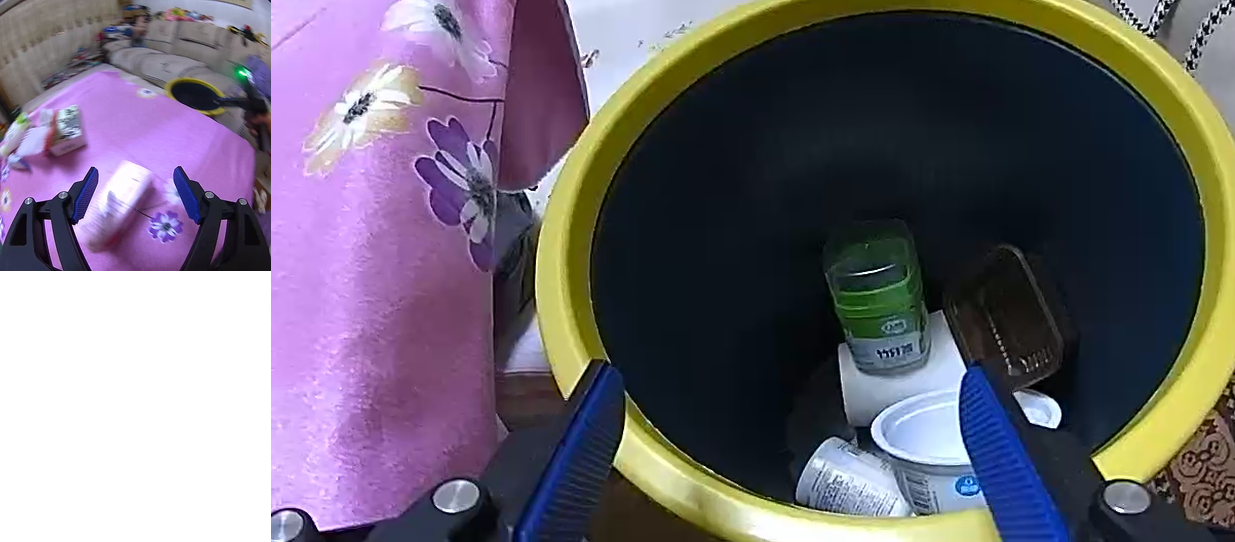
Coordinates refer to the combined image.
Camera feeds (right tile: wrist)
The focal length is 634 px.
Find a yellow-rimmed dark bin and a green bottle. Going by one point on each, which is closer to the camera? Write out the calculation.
Yellow-rimmed dark bin: at (1232, 200), depth ≈ 15.4 cm
Green bottle: at (877, 298), depth ≈ 32.1 cm
Depths: 15.4 < 32.1
Closer to the camera: yellow-rimmed dark bin
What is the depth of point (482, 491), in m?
0.07
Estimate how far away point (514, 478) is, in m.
0.07
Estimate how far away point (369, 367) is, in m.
0.13
